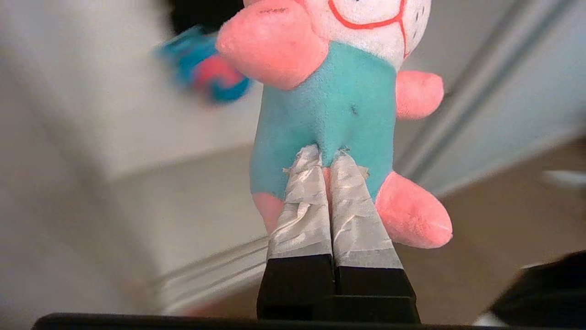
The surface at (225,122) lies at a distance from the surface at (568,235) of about 144.6 centimetres.
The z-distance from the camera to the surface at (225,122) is 43.5 centimetres.
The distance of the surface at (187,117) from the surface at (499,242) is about 113.4 centimetres.
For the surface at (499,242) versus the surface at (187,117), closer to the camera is the surface at (187,117).
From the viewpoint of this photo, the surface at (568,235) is 117.3 centimetres away.
